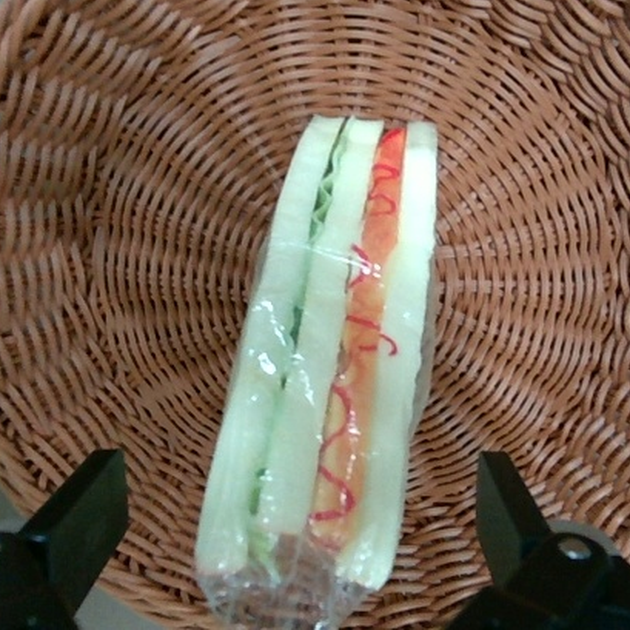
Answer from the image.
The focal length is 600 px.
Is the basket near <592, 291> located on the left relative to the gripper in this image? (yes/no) No
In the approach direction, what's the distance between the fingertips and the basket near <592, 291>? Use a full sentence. Only counting the approach direction, the basket near <592, 291> is forward of the fingertip plane by 3.2 in.
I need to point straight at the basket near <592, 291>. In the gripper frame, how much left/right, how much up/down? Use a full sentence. Move the gripper 4.3 in to the right and 1.2 in up.
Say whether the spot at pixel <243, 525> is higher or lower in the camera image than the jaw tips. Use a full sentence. In the camera image, the spot at pixel <243, 525> appears lower than the jaw tips.
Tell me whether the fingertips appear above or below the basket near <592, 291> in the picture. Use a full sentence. In the picture, the fingertips are below the basket near <592, 291>.
